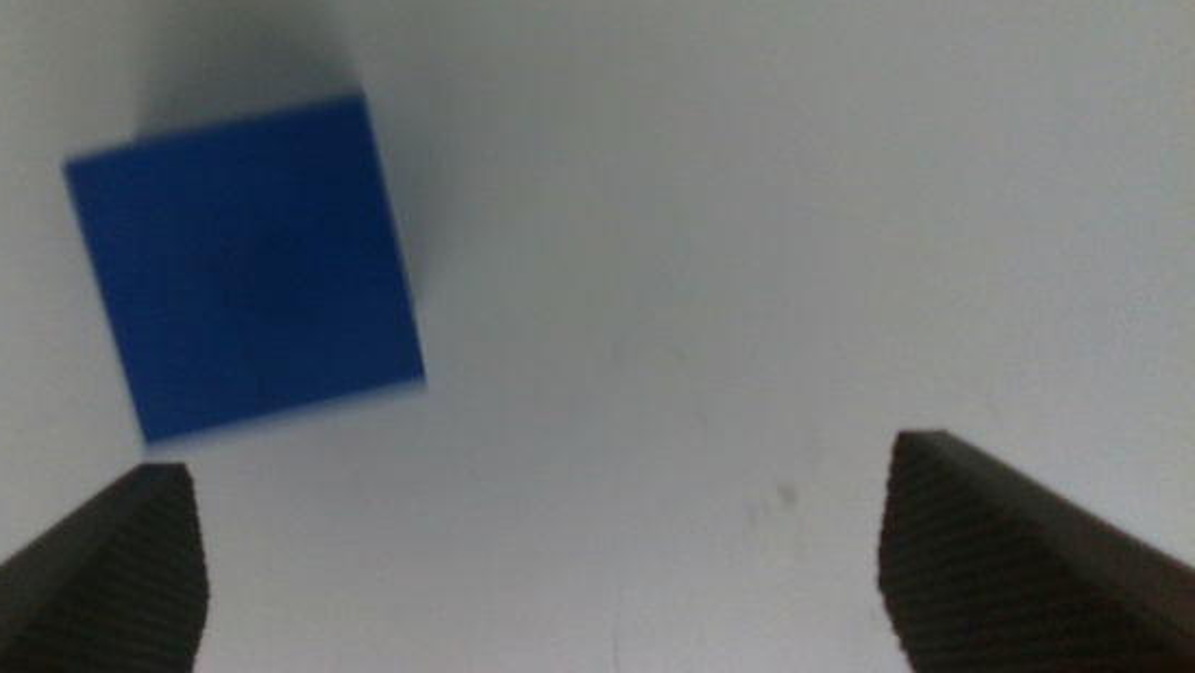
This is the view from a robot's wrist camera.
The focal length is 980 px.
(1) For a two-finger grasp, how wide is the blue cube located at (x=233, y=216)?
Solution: around 4.8 centimetres
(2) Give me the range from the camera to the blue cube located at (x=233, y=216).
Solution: around 15.9 centimetres
